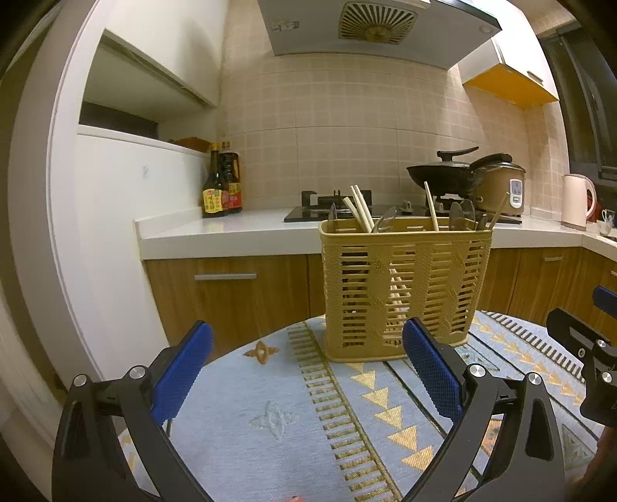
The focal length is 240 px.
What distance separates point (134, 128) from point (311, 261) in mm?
1005

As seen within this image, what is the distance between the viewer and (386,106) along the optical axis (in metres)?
0.892

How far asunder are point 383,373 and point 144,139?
697 mm

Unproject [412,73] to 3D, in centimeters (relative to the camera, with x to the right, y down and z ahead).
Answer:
(51.1, -90.5, 82.9)

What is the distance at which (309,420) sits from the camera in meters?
0.176

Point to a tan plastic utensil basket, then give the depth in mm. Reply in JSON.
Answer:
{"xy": [403, 289], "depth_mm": 216}

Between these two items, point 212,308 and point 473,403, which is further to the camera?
point 212,308

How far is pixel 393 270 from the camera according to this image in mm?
210

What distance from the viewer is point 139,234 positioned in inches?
18.03

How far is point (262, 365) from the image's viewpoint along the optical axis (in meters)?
0.251

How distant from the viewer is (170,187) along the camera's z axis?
60.3cm

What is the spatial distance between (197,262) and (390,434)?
1.559ft

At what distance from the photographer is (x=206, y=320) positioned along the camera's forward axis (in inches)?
20.76

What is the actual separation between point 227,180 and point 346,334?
30.95 inches

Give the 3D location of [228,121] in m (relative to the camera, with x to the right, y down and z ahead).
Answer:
(-0.369, -0.626, 0.923)

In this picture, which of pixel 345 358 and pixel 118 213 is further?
pixel 118 213

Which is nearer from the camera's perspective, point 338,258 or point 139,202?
point 338,258

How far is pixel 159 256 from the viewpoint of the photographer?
472 mm
